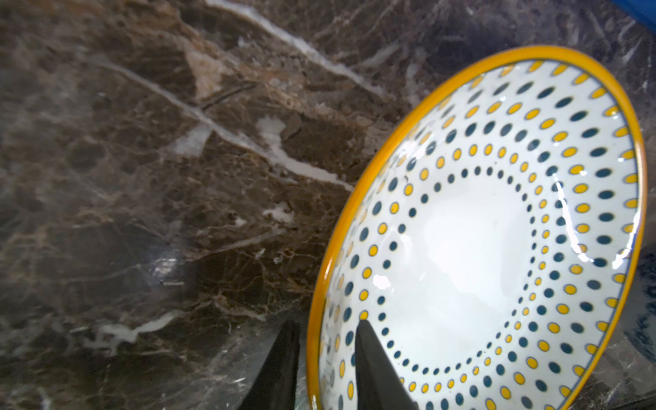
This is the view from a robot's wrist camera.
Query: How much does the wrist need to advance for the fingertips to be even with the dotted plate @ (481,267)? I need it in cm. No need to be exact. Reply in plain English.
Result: Around 4 centimeters forward.
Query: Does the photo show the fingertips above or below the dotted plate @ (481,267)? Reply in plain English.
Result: In the photo, the fingertips are below the dotted plate @ (481,267).
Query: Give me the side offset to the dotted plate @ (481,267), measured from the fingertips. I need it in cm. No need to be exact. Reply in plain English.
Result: Roughly 9 centimeters to the right.
